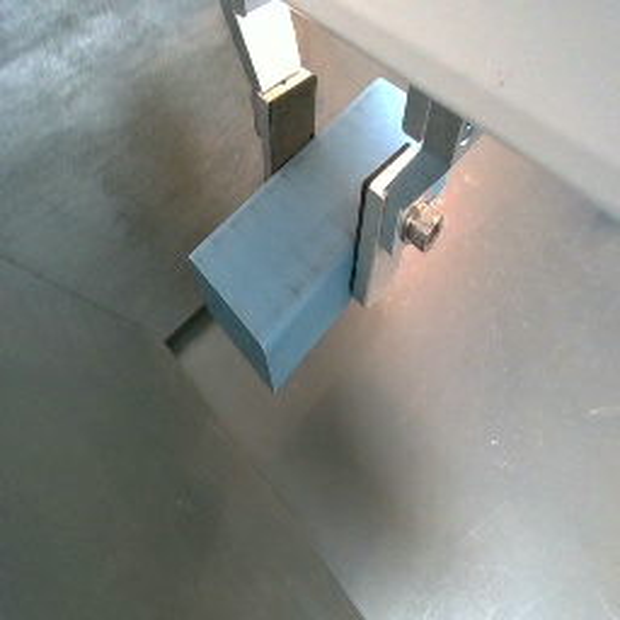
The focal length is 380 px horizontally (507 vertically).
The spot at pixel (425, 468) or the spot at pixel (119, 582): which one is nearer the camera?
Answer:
the spot at pixel (119, 582)
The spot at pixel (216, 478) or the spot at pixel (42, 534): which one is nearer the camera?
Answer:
the spot at pixel (42, 534)
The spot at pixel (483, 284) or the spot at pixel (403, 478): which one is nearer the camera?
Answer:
the spot at pixel (403, 478)
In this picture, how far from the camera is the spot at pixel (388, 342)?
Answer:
20.4 centimeters
